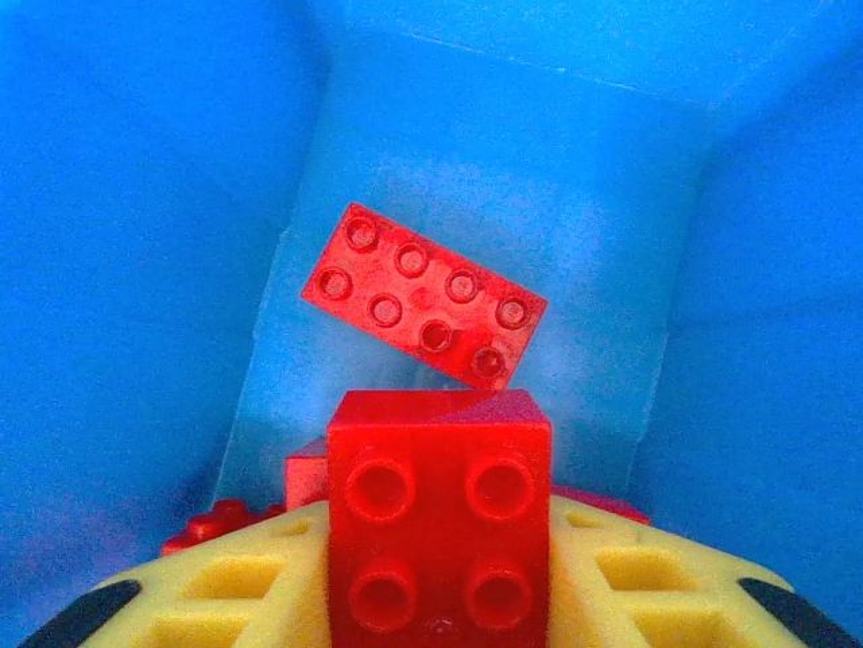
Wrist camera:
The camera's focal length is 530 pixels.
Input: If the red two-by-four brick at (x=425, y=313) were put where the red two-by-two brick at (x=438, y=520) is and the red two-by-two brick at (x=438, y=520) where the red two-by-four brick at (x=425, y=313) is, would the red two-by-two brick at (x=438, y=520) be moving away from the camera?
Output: yes
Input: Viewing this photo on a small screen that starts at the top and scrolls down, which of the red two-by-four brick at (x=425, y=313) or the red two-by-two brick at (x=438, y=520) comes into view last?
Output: the red two-by-two brick
